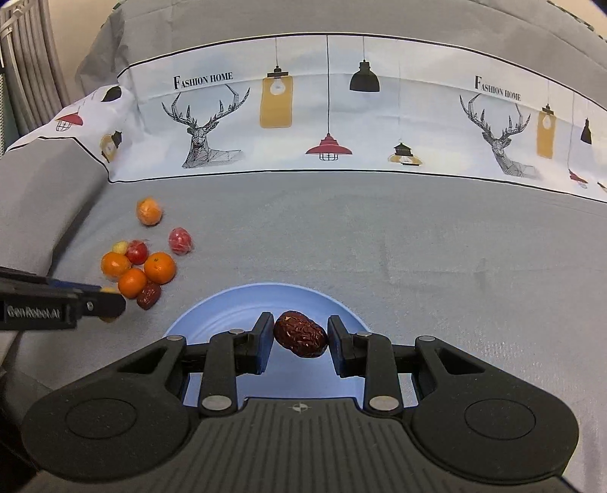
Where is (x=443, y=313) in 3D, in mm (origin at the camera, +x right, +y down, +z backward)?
(144, 60, -255)

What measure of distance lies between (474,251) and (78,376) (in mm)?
482

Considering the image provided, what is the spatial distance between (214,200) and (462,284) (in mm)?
350

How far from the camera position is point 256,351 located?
0.10 meters

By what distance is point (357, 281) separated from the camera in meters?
0.29

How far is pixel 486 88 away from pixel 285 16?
16.64 inches

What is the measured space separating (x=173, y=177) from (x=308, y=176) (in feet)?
0.81

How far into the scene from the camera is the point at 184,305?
285 millimetres

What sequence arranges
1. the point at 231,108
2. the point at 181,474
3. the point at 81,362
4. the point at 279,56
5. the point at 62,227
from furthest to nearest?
the point at 231,108
the point at 279,56
the point at 62,227
the point at 81,362
the point at 181,474

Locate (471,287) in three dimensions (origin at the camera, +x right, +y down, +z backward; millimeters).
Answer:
(188, 38, -271)

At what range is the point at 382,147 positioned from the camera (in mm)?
477

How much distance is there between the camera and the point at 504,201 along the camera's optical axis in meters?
0.37

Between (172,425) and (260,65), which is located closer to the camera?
(172,425)

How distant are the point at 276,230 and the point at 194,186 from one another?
189 millimetres

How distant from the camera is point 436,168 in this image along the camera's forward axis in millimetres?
434

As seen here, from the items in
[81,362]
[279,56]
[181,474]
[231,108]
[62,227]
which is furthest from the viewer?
[231,108]

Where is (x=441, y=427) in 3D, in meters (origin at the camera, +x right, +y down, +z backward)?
(0.029, 0.036, -0.045)

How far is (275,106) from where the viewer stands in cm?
49.1

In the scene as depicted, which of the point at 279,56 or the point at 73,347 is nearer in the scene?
the point at 73,347

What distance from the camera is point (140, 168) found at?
19.82 inches

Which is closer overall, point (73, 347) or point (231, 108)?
point (73, 347)

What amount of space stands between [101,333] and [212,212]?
0.729 ft

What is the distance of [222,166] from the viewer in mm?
476
